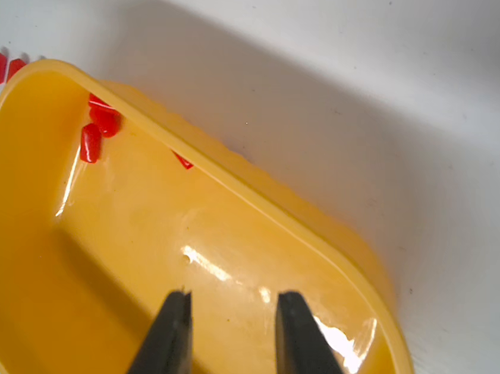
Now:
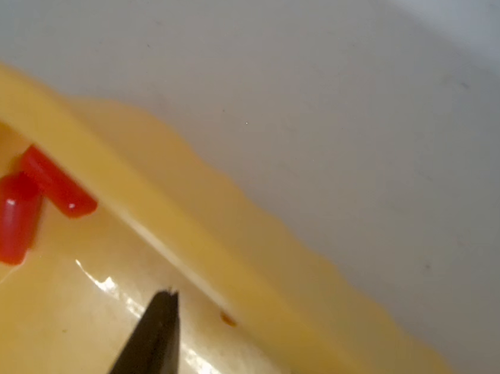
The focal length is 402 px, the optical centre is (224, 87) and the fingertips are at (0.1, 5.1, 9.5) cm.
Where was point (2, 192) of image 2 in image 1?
[85, 132]
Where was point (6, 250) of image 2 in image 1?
[89, 156]
